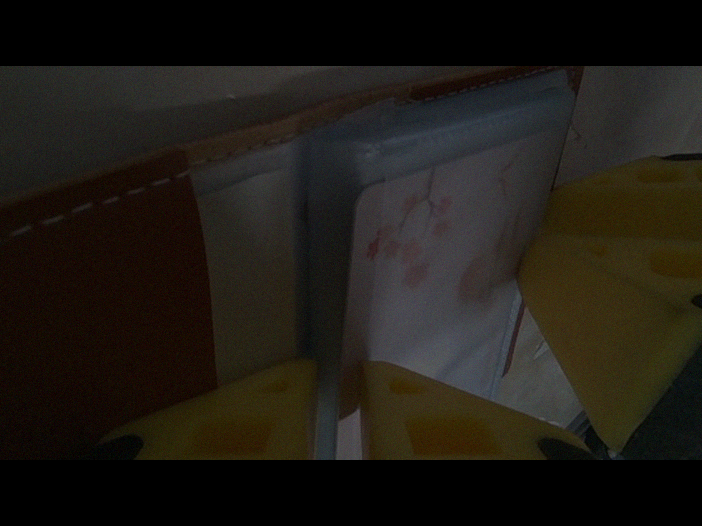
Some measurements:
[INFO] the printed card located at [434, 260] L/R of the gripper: Right.
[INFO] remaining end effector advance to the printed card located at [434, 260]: 0.3 inches.
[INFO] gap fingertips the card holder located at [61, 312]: 2.1 inches.
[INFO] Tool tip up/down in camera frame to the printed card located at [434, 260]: Up.
